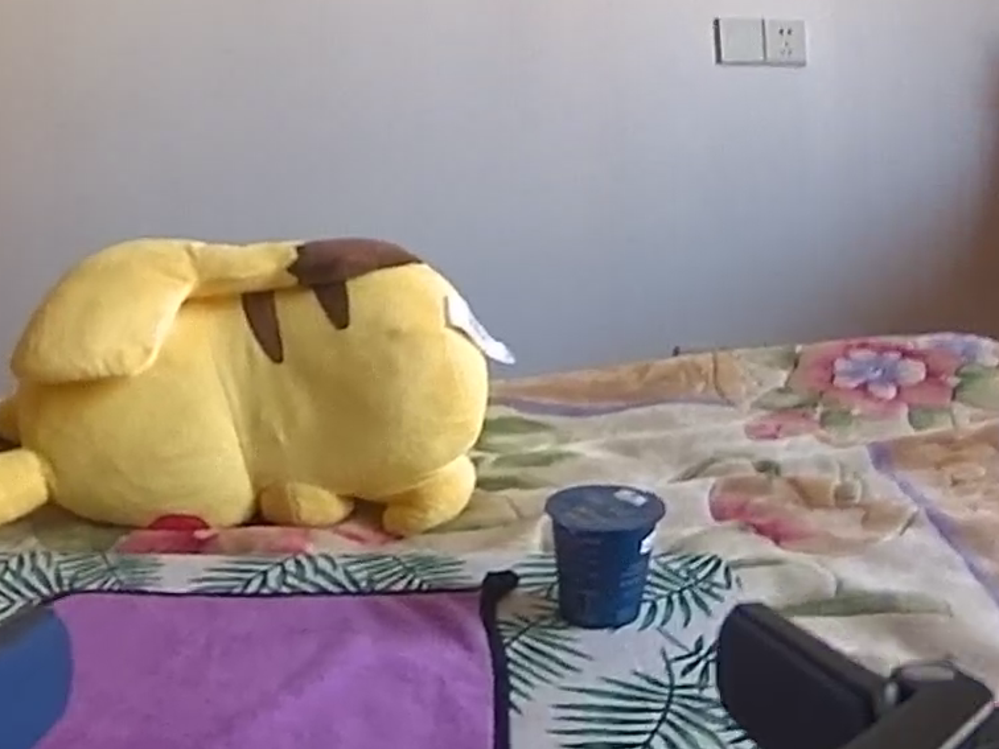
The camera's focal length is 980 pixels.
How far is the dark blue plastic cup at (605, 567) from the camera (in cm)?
56.6
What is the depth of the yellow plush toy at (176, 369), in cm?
77.7
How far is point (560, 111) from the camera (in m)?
1.66
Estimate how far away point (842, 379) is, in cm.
94.1
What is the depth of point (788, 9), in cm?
156.5
